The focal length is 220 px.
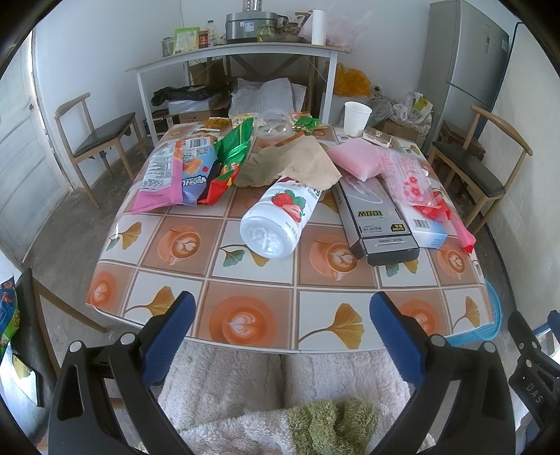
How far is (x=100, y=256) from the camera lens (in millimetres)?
238

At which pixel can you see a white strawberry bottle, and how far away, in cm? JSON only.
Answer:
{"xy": [280, 219], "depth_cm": 21.0}

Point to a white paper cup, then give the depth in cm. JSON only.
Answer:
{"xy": [356, 118], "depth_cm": 46.1}

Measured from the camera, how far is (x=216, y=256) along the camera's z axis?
25.0 centimetres

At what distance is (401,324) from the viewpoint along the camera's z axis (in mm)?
73

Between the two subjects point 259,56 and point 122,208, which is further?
point 259,56

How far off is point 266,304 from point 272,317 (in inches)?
0.59

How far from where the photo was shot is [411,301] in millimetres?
214

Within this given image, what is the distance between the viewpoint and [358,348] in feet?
0.598

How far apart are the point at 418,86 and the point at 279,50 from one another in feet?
5.444

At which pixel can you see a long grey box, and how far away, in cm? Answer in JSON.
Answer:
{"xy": [376, 217], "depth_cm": 26.5}

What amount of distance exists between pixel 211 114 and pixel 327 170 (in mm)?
1197

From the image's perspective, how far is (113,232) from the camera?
26.7 centimetres

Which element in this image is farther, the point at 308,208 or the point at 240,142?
the point at 240,142

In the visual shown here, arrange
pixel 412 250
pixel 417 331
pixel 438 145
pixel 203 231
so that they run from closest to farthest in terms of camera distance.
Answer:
pixel 417 331 → pixel 412 250 → pixel 203 231 → pixel 438 145

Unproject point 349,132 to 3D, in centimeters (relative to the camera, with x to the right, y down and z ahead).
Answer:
(18.5, -27.4, 50.4)

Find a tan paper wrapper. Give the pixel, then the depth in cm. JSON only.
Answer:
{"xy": [298, 165], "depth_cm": 27.0}

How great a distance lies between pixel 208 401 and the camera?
189mm

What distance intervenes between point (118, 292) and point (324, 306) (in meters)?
0.246

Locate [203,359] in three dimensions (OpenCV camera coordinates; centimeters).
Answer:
(-9.8, 15.9, 23.1)

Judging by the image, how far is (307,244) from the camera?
0.267m
